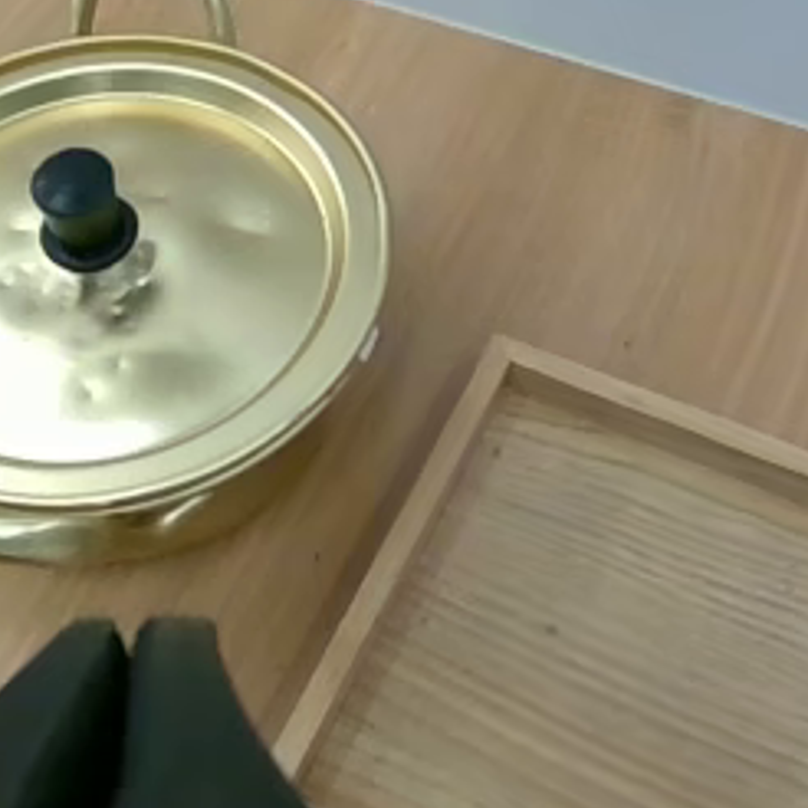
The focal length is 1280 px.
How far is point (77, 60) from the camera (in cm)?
40.8
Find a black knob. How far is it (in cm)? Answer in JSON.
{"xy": [90, 224], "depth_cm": 34.5}
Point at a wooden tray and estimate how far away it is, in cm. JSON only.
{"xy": [622, 711], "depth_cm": 34.1}
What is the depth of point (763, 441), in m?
0.37
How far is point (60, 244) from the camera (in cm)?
35.1
